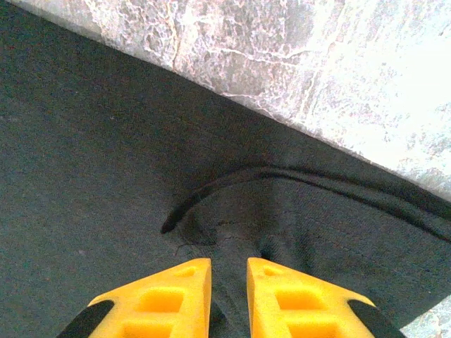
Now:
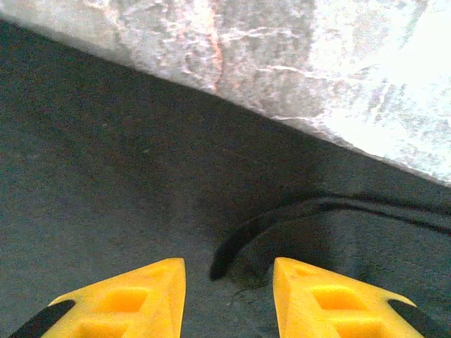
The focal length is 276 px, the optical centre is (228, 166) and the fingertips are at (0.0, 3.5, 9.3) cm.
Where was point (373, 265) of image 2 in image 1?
[309, 234]
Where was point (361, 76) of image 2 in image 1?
[293, 61]
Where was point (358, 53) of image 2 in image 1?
[290, 41]
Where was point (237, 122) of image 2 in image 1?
[191, 96]
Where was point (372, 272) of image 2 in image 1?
[309, 241]
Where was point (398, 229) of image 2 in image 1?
[328, 198]
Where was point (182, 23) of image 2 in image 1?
[144, 7]
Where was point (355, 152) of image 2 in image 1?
[292, 128]
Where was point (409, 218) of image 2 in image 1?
[337, 189]
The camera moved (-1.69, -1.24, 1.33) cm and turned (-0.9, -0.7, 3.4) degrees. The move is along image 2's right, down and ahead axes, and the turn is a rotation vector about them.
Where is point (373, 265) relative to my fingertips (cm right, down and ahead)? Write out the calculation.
Match in image 1: (309, 234)
Lens distortion: small
Without the rotation = (309, 234) rotated by (0.9, 0.7, -3.4) degrees = (316, 225)
Shift in x = 316 - 373 = -57 px
Pixels from centre = 316 - 228 = 88 px
Depth = (focal length * move right - pixels from centre * move ahead) / shift = (276 * (-1.69) - 88 * 1.33) / (-57) = (-466.44 - 117.04) / (-57) = -583.48 / (-57) = 10.2 cm
Right of the camera = (x - centre x) * depth / focal length = (373 - 228) * 10.2 / 276 = 5.4 cm
Down from the camera = (y - centre y) * depth / focal length = (265 - 166) * 10.2 / 276 = 3.7 cm
Offset = (right, down, depth) - fingertips = (5.4, 3.7, 10.2) - (0.0, 3.5, 9.3) = (5.4, 0.2, 0.9) cm
If I closed now, would that point be between the fingertips? no
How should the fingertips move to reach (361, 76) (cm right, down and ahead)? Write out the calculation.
Match in image 1: (293, 61)
Lens distortion: small
Without the rotation = (293, 61) rotated by (0.9, 0.7, -3.4) degrees = (290, 52)
Shift in x = 290 - 361 = -71 px
Pixels from centre = 290 - 228 = 62 px
Depth = (focal length * move right - pixels from centre * move ahead) / shift = (276 * (-1.69) - 62 * 1.33) / (-71) = (-466.44 - 82.46) / (-71) = -548.9 / (-71) = 7.7 cm
Right of the camera = (x - centre x) * depth / focal length = (361 - 228) * 7.7 / 276 = 3.7 cm
Down from the camera = (y - centre y) * depth / focal length = (76 - 166) * 7.7 / 276 = -2.5 cm
Offset = (right, down, depth) - fingertips = (3.7, -2.5, 7.7) - (0.0, 3.5, 9.3) = (3.7, -6.0, -1.6) cm
If I closed now, would that point be between the fingertips? no
